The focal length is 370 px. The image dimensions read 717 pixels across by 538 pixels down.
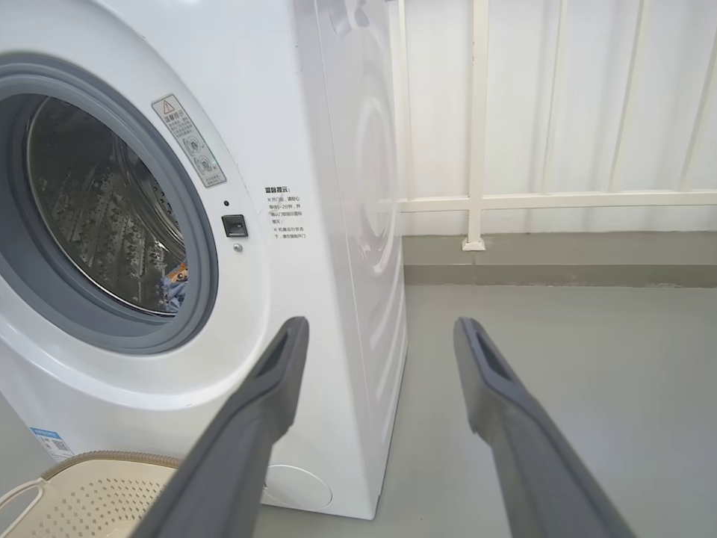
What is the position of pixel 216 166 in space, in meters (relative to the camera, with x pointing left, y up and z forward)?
(0.121, 0.088, 0.320)

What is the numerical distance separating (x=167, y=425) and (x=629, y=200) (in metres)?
1.227

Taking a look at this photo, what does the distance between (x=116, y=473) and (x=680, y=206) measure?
1.493 meters

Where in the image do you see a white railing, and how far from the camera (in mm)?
(481, 202), 1093 mm

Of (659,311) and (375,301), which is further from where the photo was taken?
(659,311)

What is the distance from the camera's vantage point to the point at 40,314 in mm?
458

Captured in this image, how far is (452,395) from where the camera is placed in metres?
0.716

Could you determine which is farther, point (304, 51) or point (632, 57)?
point (632, 57)

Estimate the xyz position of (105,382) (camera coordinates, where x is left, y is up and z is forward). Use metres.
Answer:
(0.335, -0.151, 0.494)

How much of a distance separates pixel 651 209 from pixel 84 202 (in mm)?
1419

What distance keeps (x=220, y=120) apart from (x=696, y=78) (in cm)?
119.8

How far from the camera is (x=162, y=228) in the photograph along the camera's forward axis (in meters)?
0.673

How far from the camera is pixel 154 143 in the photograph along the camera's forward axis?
0.320 meters

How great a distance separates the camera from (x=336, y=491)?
18.54 inches

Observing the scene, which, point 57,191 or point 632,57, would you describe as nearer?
point 57,191

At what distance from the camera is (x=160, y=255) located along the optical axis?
24.64 inches

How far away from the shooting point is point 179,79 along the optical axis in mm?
287

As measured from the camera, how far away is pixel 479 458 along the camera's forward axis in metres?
0.582
